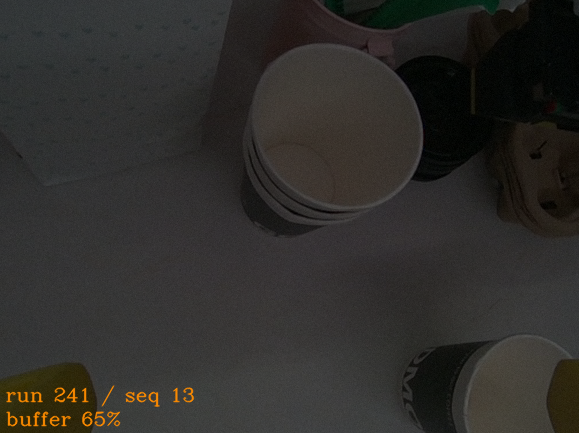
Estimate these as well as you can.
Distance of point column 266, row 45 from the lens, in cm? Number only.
37.1
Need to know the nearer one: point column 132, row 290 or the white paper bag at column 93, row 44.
white paper bag at column 93, row 44
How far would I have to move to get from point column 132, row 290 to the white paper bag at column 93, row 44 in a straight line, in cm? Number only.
17.7
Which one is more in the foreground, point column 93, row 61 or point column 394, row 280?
point column 93, row 61
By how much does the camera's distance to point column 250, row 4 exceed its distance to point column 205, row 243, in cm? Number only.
5.6
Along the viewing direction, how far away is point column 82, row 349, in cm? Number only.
30.2
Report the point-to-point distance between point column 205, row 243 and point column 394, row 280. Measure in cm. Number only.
15.2
